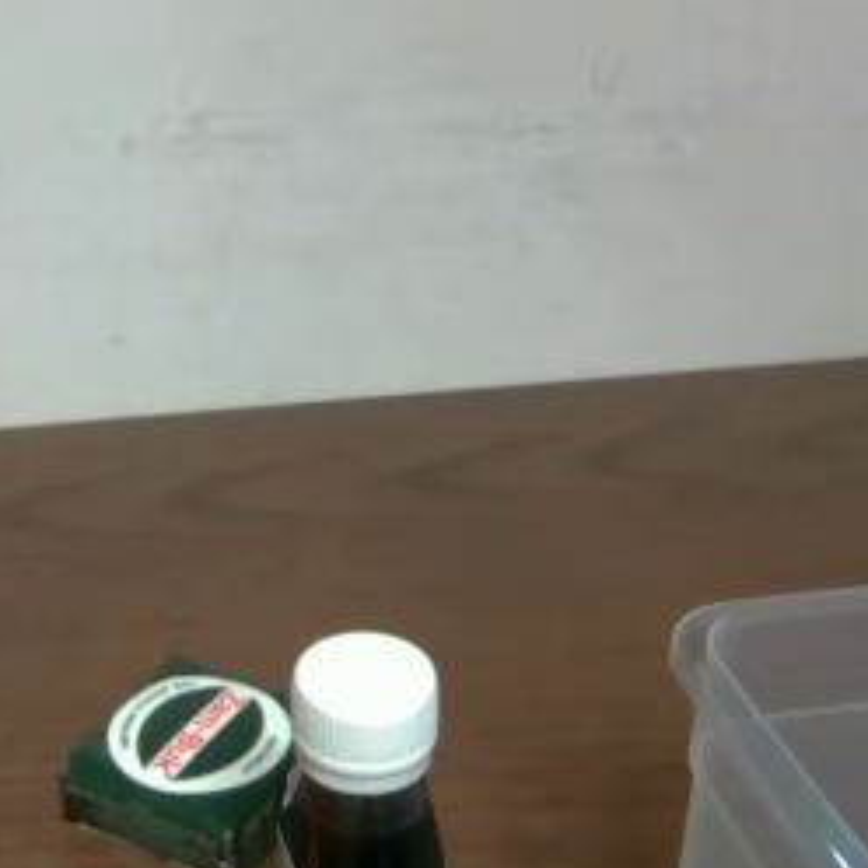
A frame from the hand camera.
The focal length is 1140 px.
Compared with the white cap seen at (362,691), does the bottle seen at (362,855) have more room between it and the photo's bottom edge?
no
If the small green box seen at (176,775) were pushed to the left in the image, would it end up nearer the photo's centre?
no
